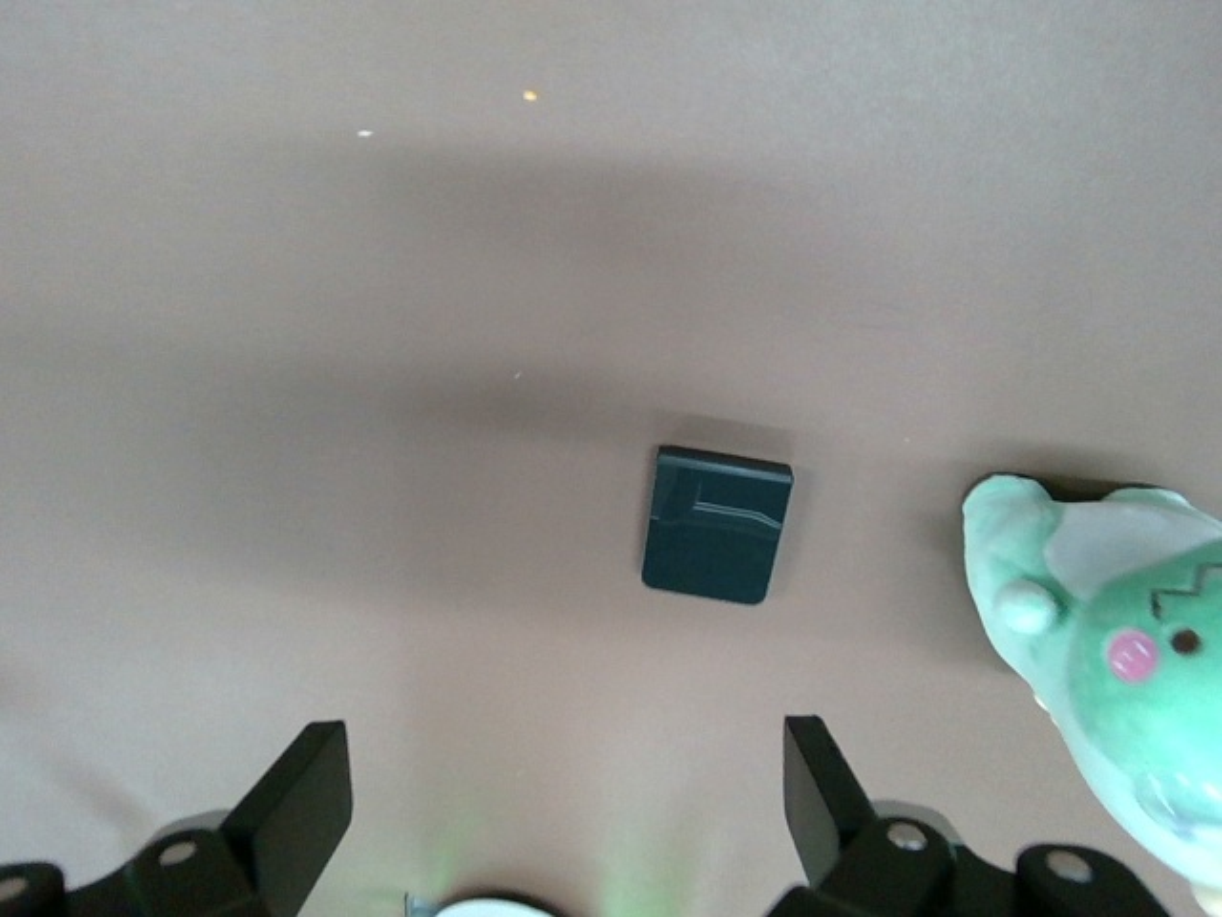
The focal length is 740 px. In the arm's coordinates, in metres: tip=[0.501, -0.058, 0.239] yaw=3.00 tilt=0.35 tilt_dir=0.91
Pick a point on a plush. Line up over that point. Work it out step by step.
Plush: pixel (1096, 593)
Going straight down, the gripper lands at: (672, 389)
Error right in the picture ≈ 0.167 m
Error up in the picture ≈ -0.033 m
Picture right, in the arm's axes = (cos(yaw), sin(yaw)) = (cos(3.00), sin(3.00)) = (-0.990, 0.141)
Picture up, in the arm's axes = (-sin(yaw), cos(yaw)) = (-0.141, -0.990)
Move = error right * picture right + error up * picture up = 0.167 * (-0.990, 0.141) + (-0.033) * (-0.141, -0.990) = (-0.161, 0.056) m
New position = tip + move = (0.501, -0.058) + (-0.161, 0.056) = (0.340, -0.002) m
Distance to move = sqrt((-0.161)^2 + 0.056^2) = 0.170 m
Lined up before moving (within 0.02 m)? 0.170 >= 0.02, so no
